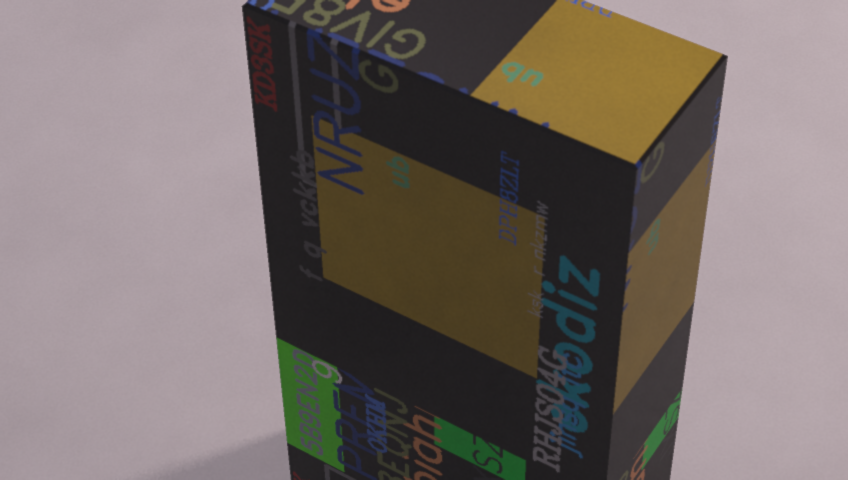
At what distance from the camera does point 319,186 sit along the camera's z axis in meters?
0.413

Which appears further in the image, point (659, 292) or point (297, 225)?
point (297, 225)

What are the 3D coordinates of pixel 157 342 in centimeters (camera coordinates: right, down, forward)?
(-7.6, 2.9, 54.8)

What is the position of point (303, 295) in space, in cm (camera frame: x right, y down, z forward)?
(-2.8, 1.3, 44.4)

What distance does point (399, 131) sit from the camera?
38.6cm

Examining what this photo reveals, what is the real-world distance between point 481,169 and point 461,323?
0.049 meters

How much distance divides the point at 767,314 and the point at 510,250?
18.2 centimetres

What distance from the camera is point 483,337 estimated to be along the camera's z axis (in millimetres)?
415

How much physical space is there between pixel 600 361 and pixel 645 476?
0.066 metres

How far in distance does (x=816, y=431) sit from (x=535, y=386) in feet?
0.449

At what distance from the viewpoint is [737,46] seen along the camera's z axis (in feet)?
2.078

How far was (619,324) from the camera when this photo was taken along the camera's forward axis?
0.386 m

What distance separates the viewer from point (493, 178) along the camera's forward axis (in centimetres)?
37.9

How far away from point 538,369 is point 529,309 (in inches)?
0.71

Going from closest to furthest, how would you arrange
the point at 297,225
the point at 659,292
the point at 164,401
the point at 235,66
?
the point at 659,292 < the point at 297,225 < the point at 164,401 < the point at 235,66

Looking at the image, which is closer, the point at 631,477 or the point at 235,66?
the point at 631,477

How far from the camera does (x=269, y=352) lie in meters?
0.545

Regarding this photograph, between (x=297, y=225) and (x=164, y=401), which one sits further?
(x=164, y=401)

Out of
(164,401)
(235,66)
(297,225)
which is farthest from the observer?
(235,66)

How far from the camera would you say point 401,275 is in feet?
1.370

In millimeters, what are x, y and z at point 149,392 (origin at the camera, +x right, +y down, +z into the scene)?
(-77, 43, 535)

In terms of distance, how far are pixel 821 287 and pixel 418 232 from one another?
0.195 m

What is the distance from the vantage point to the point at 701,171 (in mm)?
392
